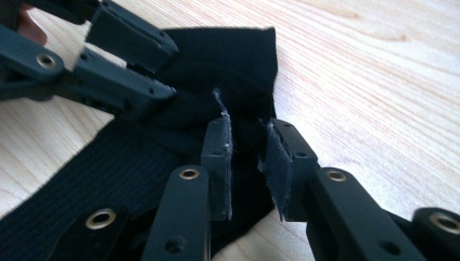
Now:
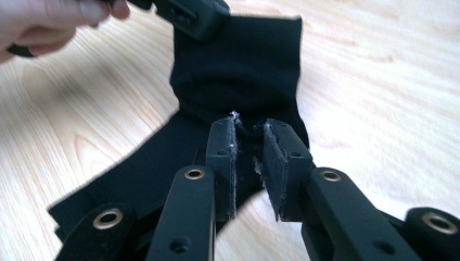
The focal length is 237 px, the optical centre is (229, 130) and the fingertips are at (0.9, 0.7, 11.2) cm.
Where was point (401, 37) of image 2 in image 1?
[417, 9]
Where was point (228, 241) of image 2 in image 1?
out of view
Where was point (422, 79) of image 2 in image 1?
[445, 65]
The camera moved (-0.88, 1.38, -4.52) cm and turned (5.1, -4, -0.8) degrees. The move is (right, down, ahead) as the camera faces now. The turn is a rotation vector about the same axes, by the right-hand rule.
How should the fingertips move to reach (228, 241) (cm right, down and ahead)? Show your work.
Same point in image 1: out of view, so can't triangulate
Estimated depth ≈ 13.0 cm
Right of the camera = (x - centre x) · depth / focal length = (228 - 229) · 13.0 / 237 = -0.1 cm
Down from the camera = (y - centre y) · depth / focal length = (241 - 130) · 13.0 / 237 = 6.1 cm
From the fingertips = (right, down, depth) - fingertips = (-0.1, 6.1, 13.0) - (0.9, 0.7, 11.2) = (-1.0, 5.4, 1.8) cm
Between the fingers? no
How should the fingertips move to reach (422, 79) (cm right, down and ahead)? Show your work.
Same point in image 1: (445, 65)
Lens distortion: small
Without the rotation = (445, 65) rotated by (-5.1, 4, 0.8) degrees = (473, 87)
Disparity in x = 473 - 422 = 51 px
Pixels from centre = 473 - 229 = 244 px
Depth = (focal length · move right - pixels from centre · move ahead) / disparity = (237 · (-0.88) - 244 · (-4.52)) / 51 = (-208.56 - (-1102.88)) / 51 = 894.32 / 51 = 17.5 cm
Right of the camera ≈ 14.4 cm
Down from the camera ≈ -3.8 cm
From the fingertips = (right, down, depth) - fingertips = (14.4, -3.8, 17.5) - (0.9, 0.7, 11.2) = (13.5, -4.5, 6.3) cm
Between the fingers? no
